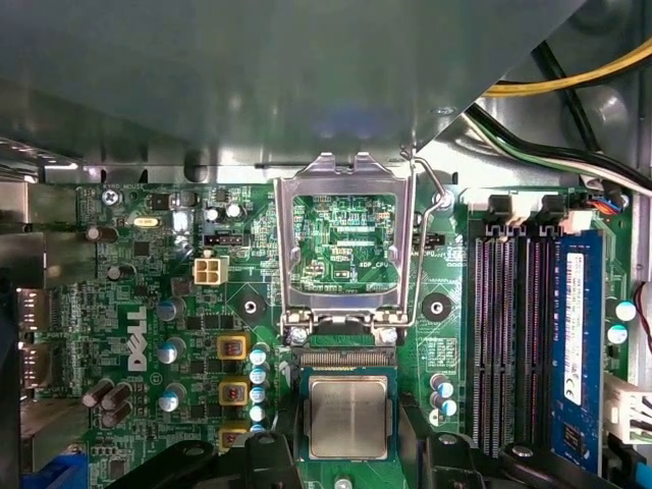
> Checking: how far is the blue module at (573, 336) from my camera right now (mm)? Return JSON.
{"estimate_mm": 144}
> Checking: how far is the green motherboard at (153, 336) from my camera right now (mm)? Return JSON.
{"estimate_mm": 163}
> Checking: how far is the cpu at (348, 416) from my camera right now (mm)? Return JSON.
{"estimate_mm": 153}
